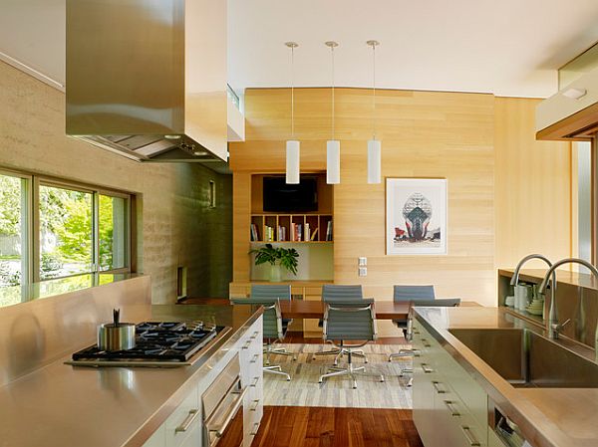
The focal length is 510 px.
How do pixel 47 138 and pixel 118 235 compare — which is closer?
pixel 47 138

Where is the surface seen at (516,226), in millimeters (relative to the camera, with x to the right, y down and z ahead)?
(2996, 41, 7008)

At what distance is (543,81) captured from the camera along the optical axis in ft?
20.2

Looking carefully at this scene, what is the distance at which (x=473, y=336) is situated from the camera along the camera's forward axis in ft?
8.88

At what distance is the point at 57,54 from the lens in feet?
13.9

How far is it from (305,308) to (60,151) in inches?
113

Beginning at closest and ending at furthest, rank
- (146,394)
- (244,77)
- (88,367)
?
(146,394), (88,367), (244,77)

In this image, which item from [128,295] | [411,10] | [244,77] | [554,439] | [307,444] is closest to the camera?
[554,439]

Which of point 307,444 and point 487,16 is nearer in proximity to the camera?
point 307,444

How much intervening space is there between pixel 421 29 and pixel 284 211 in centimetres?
341

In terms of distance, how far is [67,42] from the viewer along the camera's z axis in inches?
83.8

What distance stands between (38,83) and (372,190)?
13.6 feet

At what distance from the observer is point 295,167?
5887mm

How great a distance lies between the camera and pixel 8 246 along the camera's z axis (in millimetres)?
4492

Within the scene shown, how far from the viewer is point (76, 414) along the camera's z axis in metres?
1.41

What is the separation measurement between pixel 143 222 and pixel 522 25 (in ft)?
17.3

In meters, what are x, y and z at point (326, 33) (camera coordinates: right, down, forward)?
(0.26, -1.78, 4.76)

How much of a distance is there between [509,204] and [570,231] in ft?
2.89

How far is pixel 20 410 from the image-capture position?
1456 millimetres

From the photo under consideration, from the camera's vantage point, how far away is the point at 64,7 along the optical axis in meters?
3.43

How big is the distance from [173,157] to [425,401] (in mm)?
2084

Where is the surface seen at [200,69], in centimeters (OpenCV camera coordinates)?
(-46, -72, 238)
